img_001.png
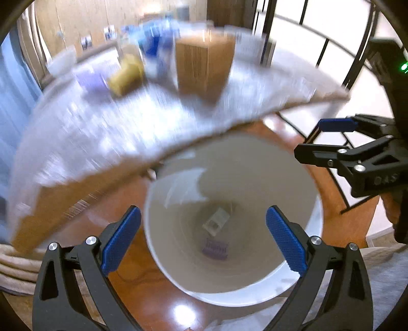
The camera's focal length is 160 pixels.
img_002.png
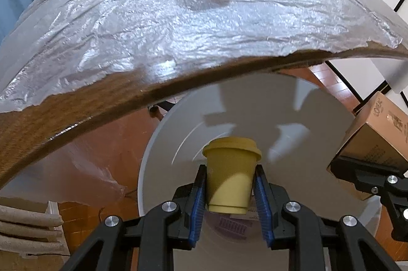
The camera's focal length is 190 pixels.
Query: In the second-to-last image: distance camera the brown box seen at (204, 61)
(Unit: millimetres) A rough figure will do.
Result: about 131 mm
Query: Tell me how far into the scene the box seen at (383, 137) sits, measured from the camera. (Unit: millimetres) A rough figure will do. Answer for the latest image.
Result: about 87 mm
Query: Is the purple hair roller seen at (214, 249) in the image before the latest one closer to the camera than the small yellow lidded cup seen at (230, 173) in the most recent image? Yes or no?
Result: no
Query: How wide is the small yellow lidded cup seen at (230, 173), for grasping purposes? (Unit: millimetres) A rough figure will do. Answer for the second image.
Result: about 27 mm
